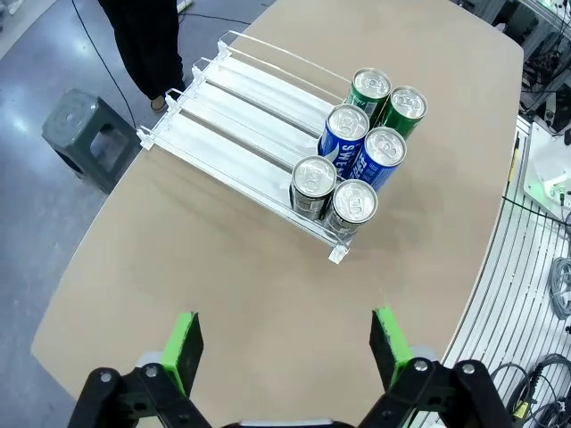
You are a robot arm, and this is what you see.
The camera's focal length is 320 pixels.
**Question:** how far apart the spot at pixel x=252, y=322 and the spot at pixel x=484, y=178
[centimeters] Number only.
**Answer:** 47

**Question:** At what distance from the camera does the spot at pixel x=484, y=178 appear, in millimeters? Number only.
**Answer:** 507

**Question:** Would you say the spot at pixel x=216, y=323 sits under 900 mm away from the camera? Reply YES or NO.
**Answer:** YES.

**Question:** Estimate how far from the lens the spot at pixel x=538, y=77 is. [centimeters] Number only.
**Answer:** 141

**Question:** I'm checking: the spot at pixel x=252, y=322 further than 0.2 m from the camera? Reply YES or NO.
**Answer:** YES.

